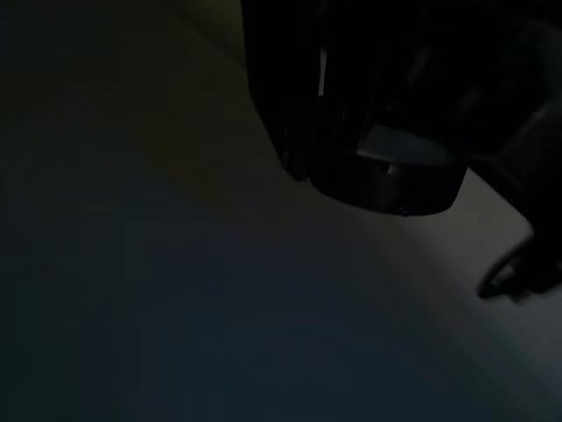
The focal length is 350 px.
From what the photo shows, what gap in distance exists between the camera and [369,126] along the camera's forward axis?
7.9 cm

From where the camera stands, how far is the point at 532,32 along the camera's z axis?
0.243 feet

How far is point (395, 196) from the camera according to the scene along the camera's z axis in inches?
3.91

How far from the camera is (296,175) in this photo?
0.101 metres

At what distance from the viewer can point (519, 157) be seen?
4.14 inches

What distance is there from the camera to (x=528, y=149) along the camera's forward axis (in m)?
0.106

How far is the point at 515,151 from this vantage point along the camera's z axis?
9.6cm
